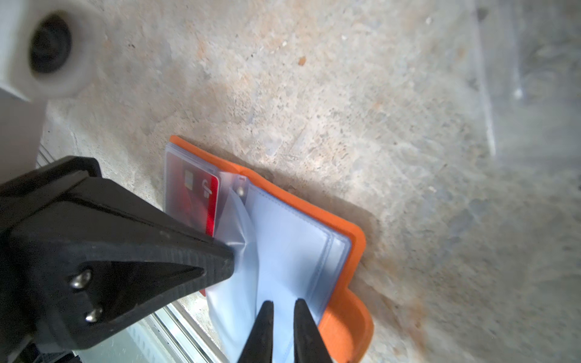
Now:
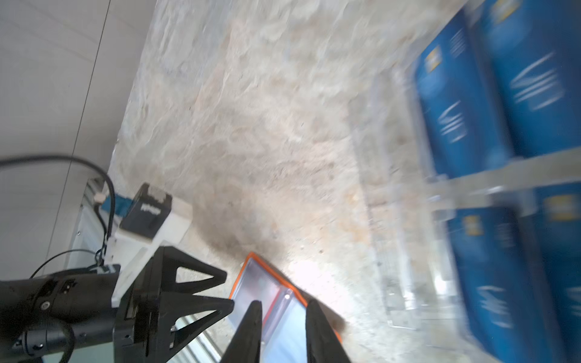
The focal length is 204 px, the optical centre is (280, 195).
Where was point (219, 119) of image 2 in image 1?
out of view
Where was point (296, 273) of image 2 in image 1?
[256, 142]
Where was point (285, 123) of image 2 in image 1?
out of view
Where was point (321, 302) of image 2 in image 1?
[315, 189]
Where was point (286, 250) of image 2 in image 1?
[230, 95]
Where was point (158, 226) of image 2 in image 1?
moved
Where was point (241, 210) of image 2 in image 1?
[146, 49]
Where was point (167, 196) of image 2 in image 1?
moved
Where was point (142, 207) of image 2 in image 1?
moved
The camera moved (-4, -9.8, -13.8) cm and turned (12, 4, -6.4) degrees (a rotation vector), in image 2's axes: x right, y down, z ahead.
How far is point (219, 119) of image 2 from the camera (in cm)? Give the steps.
Match in image 1: out of view, so can't triangulate
Depth ≈ 31.9 cm
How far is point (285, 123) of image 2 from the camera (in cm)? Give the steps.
Match in image 1: out of view, so can't triangulate
Depth ≈ 26.6 cm
